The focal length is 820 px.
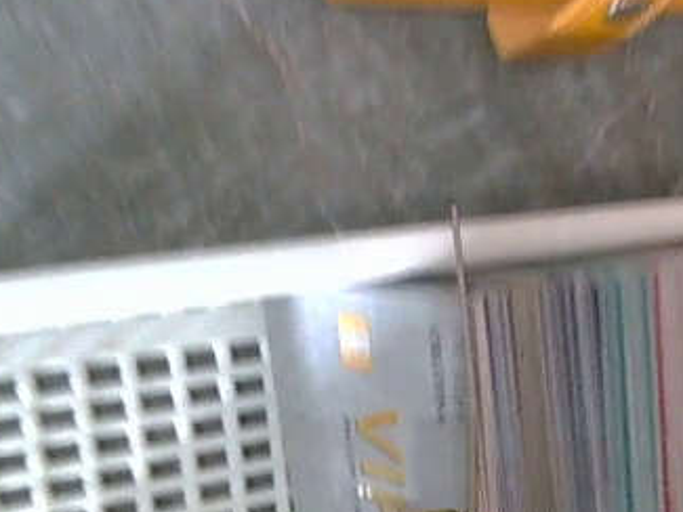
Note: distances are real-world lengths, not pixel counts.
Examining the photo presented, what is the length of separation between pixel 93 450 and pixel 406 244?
0.264 feet

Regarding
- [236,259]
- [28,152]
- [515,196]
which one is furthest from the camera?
[515,196]

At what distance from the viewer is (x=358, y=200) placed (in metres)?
0.19

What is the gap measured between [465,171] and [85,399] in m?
0.10

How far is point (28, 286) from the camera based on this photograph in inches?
5.38

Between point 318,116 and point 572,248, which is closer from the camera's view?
point 572,248

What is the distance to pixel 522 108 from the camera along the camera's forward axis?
0.655 ft

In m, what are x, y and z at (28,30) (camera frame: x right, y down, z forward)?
(-0.060, -0.044, 0.170)

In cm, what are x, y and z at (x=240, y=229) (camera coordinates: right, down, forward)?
(-2.1, -0.6, 18.6)

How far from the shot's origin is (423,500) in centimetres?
14.4

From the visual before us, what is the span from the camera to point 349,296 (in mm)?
156

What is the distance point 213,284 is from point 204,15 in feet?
0.21

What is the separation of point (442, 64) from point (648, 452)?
0.10 m

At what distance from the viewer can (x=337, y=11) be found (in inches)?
7.30

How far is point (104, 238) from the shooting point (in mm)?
179

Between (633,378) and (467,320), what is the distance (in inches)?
1.59

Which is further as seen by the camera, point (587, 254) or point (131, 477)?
point (131, 477)

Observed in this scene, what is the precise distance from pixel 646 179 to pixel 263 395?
114 mm

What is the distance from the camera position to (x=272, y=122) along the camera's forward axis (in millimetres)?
185

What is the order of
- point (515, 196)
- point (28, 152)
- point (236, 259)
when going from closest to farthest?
1. point (236, 259)
2. point (28, 152)
3. point (515, 196)

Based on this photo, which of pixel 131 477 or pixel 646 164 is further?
pixel 646 164

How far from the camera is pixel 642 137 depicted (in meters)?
0.21

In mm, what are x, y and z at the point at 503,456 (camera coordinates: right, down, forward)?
(30, 37, 149)
